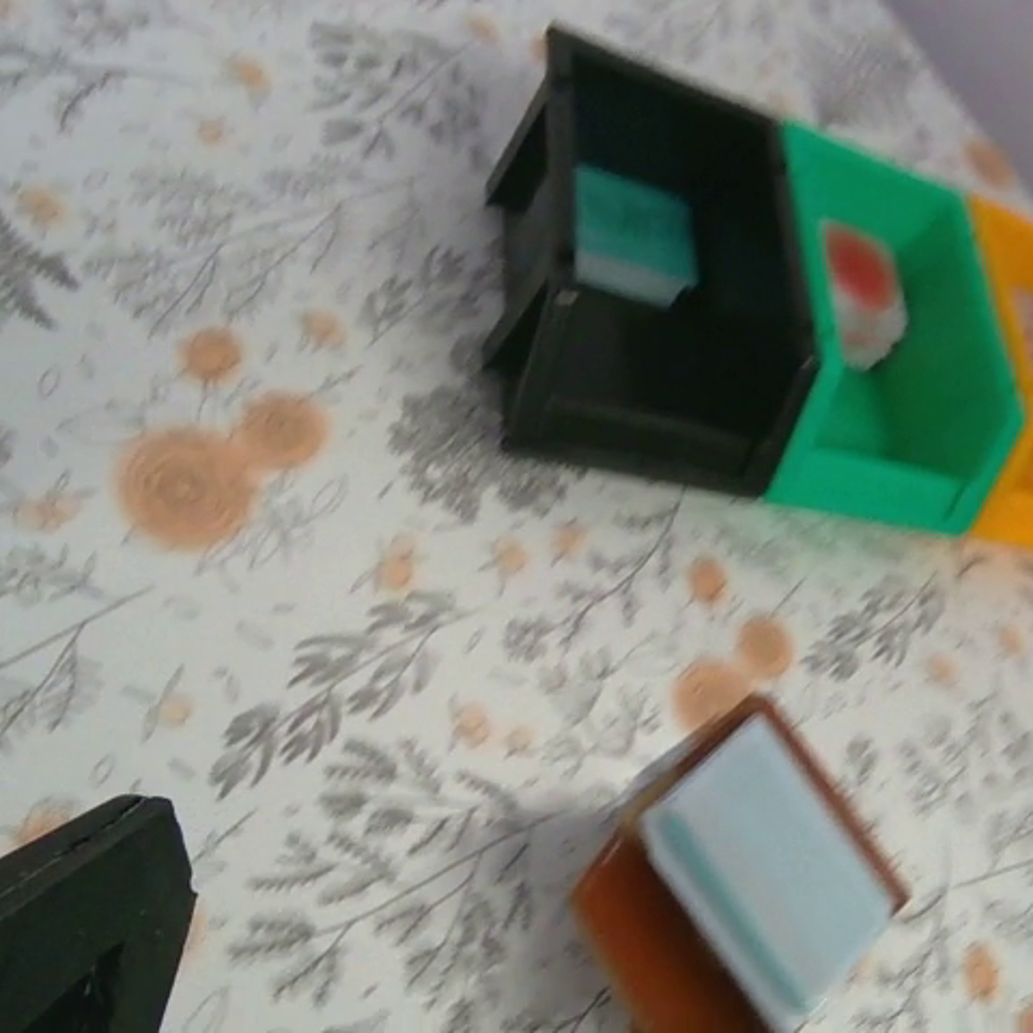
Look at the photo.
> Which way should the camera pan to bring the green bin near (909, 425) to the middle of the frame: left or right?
right
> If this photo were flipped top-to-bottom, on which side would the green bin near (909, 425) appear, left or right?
right
